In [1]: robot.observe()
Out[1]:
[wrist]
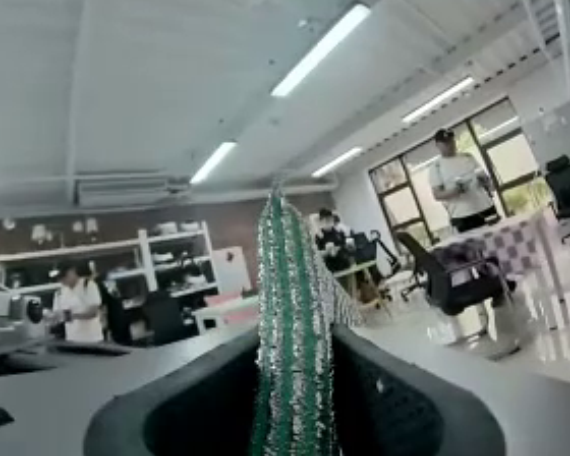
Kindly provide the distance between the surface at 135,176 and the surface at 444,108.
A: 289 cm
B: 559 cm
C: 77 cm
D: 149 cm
B: 559 cm

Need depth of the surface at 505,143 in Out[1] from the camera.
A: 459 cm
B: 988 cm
A: 459 cm

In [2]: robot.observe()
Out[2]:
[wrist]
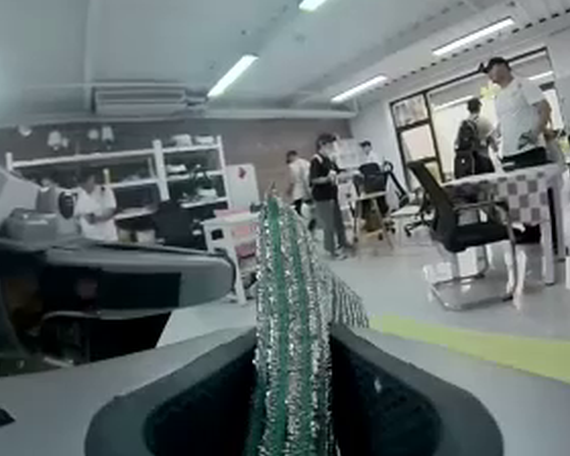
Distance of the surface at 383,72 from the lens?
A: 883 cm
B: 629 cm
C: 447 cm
C: 447 cm

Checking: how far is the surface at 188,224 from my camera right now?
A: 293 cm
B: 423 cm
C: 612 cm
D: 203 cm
B: 423 cm

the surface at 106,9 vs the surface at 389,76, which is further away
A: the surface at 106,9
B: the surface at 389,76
B: the surface at 389,76

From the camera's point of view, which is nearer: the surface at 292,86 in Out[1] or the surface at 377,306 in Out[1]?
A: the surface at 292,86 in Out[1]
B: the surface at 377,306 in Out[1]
A: the surface at 292,86 in Out[1]

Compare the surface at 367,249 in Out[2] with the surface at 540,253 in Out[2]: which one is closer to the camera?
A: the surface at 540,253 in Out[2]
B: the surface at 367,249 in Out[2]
A: the surface at 540,253 in Out[2]

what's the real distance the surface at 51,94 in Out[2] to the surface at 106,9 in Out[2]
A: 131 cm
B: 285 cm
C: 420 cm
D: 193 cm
D: 193 cm

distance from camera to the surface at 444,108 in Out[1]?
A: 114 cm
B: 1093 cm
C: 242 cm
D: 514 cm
D: 514 cm

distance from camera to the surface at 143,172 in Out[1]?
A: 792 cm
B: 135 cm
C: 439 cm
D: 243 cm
C: 439 cm

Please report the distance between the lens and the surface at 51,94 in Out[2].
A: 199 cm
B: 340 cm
B: 340 cm

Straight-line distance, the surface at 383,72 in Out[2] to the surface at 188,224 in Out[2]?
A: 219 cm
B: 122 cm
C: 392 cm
C: 392 cm

